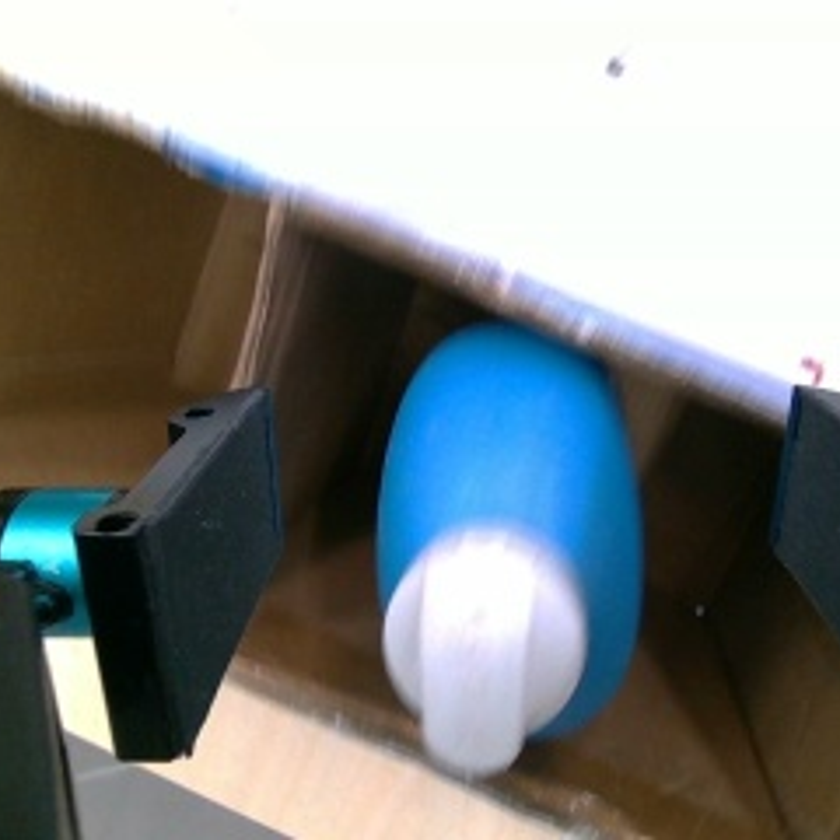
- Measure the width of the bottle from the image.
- The estimated width of the bottle is 51 millimeters.
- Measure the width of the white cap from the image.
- The estimated width of the white cap is 32 millimeters.
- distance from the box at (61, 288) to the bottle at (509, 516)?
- As the crow flies, the box at (61, 288) to the bottle at (509, 516) is 188 millimeters.
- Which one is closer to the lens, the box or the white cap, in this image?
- Of the box and the white cap, the one in front from the camera's view is the white cap.
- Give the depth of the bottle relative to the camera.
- The distance between the lens and the bottle is 131 millimeters.
